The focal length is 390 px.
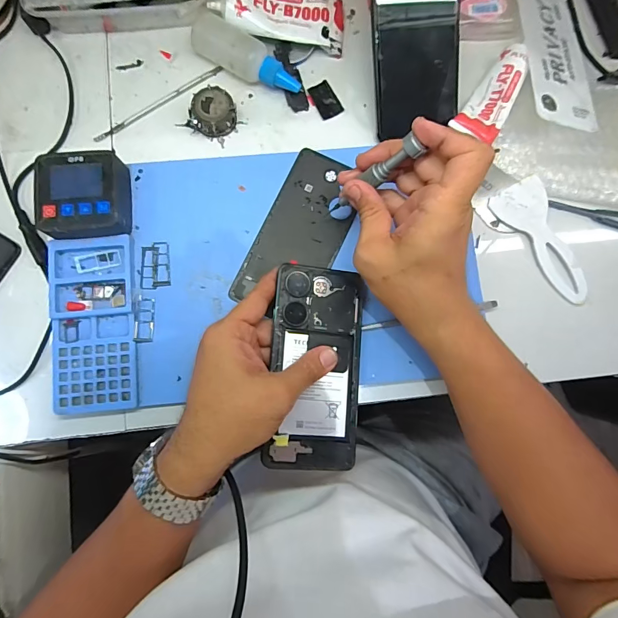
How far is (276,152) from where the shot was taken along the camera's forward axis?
1.238 ft

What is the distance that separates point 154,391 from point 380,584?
0.23 meters

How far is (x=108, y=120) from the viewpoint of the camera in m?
0.37

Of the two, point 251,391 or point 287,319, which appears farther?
point 287,319

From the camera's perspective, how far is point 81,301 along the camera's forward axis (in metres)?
0.34

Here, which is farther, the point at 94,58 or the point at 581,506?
the point at 94,58

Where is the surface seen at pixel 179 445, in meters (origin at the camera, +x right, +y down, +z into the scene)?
(-0.088, 0.092, 0.266)

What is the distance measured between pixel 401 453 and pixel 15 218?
495mm

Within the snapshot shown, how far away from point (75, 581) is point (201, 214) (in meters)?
0.30

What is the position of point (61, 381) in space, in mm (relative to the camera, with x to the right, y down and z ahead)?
(-209, 61, 326)

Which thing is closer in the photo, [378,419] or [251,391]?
[251,391]

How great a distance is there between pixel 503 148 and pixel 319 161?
18.1cm

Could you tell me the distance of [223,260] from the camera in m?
0.35

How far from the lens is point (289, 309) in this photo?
1.063 feet

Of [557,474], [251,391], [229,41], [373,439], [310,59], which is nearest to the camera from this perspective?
[251,391]

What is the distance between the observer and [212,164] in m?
0.37

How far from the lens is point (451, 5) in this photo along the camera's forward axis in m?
0.34

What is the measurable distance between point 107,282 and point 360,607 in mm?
317

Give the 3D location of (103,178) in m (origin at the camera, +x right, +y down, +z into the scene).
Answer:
(-0.174, -0.111, 0.324)

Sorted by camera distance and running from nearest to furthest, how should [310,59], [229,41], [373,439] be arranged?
[229,41], [310,59], [373,439]

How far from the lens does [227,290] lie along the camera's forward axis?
35.2cm

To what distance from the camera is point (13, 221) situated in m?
0.34

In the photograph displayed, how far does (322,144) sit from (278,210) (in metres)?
0.08
